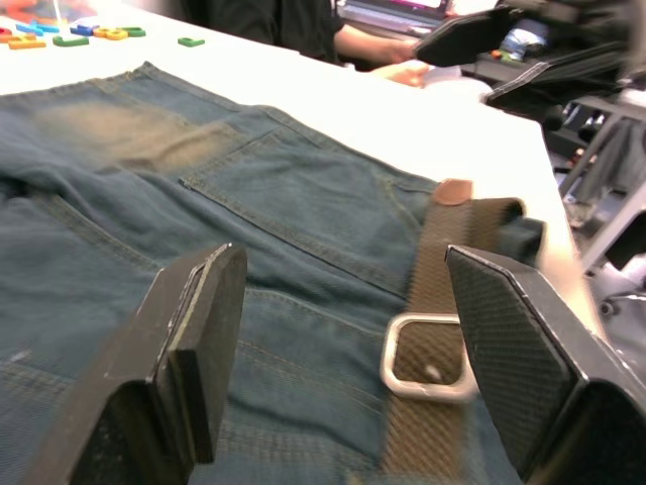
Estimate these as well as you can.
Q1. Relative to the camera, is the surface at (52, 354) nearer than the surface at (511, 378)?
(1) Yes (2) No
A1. (2) No

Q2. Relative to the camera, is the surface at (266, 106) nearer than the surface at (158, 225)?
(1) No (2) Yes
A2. (1) No

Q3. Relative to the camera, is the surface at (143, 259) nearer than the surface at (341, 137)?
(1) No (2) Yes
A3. (2) Yes

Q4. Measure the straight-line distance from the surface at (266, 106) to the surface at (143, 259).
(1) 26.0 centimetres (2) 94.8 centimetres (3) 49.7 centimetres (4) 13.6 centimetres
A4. (1) 26.0 centimetres

